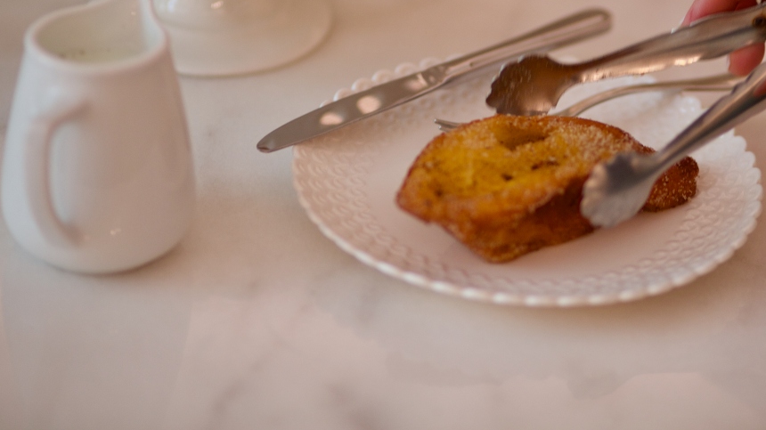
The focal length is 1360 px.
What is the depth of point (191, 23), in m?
0.650
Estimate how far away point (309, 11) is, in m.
0.686
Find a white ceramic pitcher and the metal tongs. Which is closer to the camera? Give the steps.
White ceramic pitcher: pixel (97, 138), depth: about 48.1 cm
Metal tongs: pixel (680, 51), depth: about 60.0 cm
Compare the depths: 48.1 < 60.0
Closer to the camera: white ceramic pitcher
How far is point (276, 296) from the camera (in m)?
0.525
